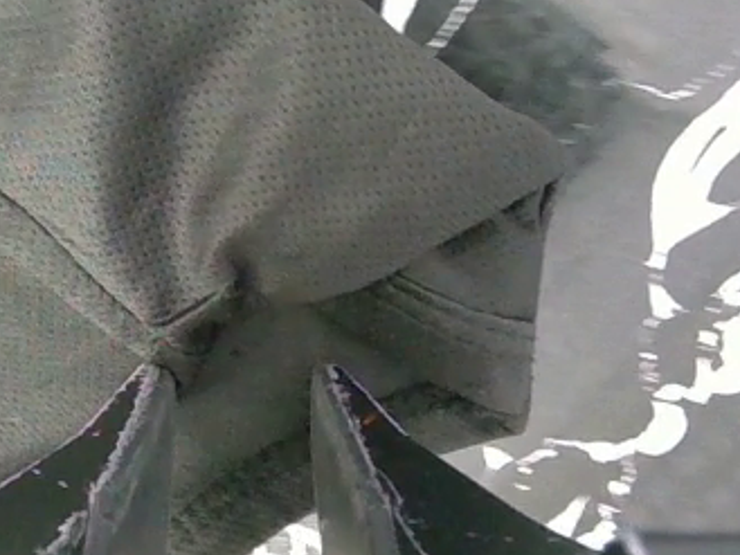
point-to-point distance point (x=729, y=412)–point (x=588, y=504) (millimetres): 29
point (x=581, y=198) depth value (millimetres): 146
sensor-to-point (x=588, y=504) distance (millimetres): 165
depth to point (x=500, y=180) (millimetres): 136
